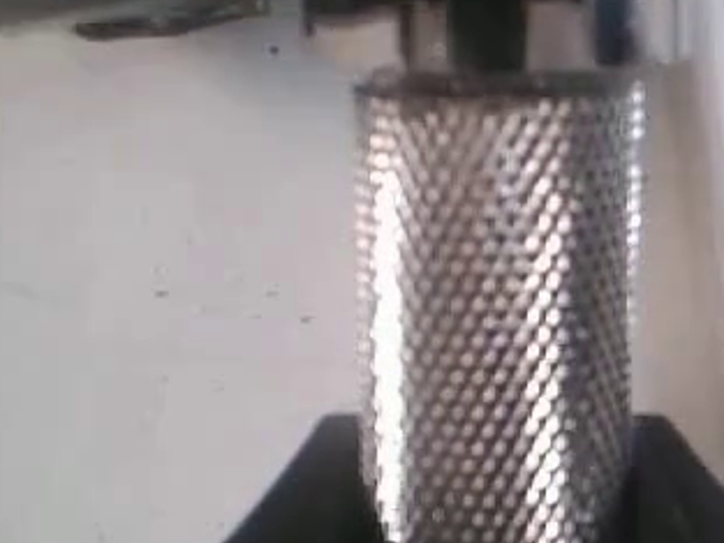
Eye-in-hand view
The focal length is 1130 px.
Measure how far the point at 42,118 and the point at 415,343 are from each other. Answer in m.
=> 0.075
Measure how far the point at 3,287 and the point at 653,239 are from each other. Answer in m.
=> 0.116
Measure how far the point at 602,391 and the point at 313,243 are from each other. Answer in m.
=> 0.085
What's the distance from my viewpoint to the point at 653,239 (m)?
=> 0.208
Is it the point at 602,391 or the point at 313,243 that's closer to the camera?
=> point at 602,391
